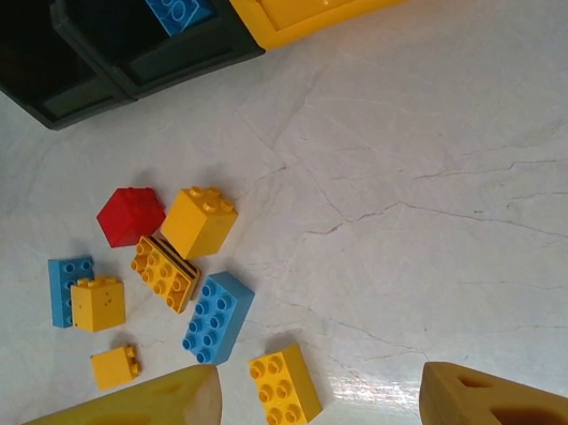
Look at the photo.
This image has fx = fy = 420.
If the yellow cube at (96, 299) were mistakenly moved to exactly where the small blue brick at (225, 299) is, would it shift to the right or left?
right
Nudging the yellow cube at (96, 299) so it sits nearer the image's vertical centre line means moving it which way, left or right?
right
